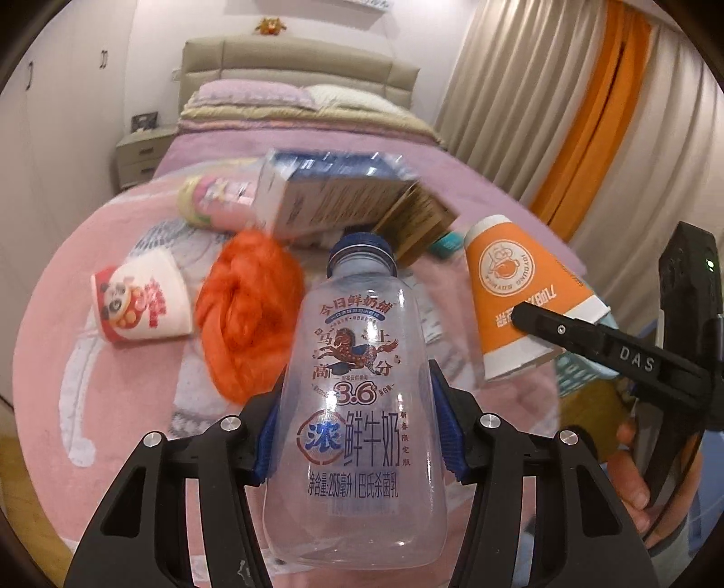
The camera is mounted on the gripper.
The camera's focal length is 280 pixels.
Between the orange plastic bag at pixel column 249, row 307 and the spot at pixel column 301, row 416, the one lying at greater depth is the orange plastic bag at pixel column 249, row 307.
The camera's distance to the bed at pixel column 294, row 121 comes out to 50 in.
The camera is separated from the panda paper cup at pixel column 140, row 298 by 5 in.
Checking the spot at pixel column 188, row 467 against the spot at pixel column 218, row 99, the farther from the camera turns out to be the spot at pixel column 218, row 99.
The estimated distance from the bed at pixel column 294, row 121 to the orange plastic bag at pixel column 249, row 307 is 60 in.
